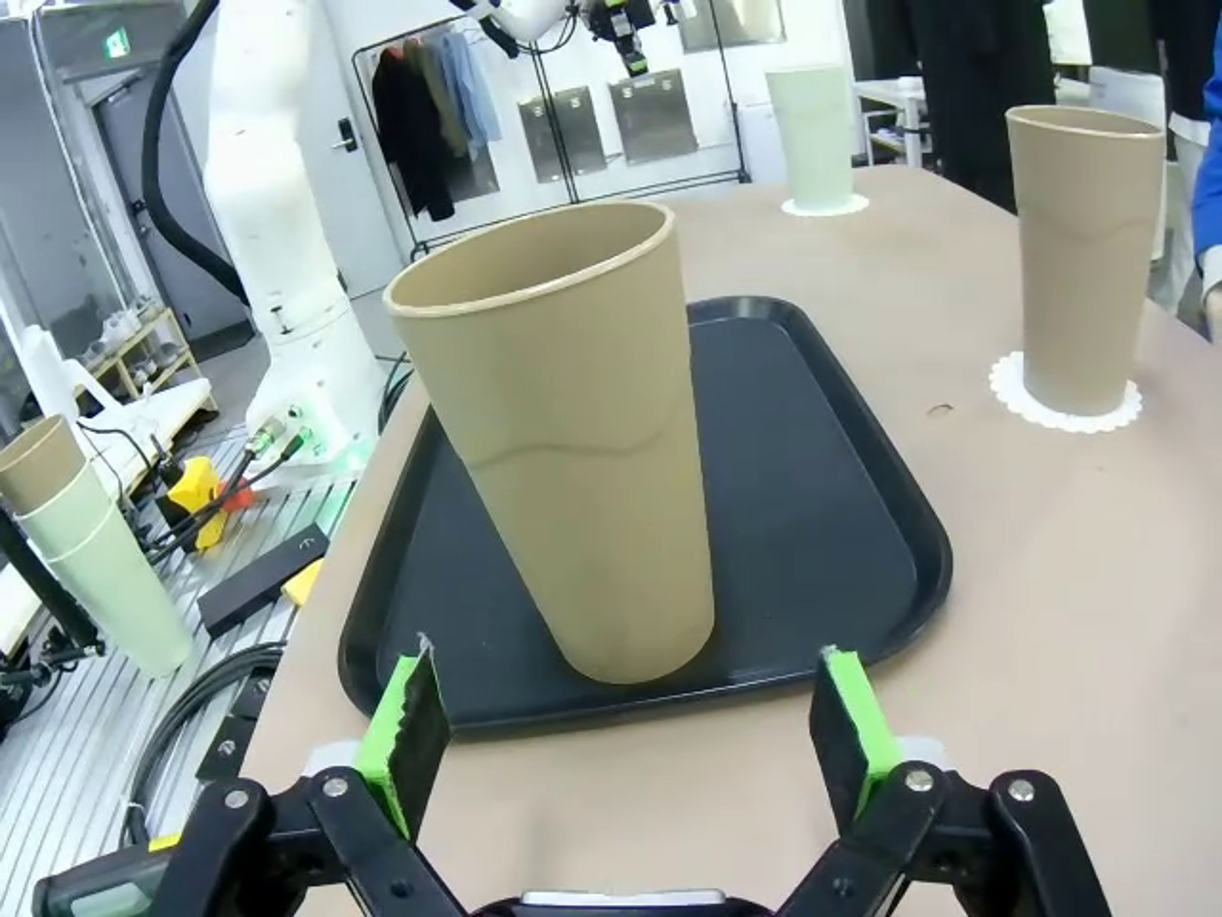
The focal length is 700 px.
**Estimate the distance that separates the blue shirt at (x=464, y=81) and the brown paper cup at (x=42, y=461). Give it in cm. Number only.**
363.9

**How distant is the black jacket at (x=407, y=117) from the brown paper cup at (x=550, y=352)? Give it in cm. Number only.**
393.5

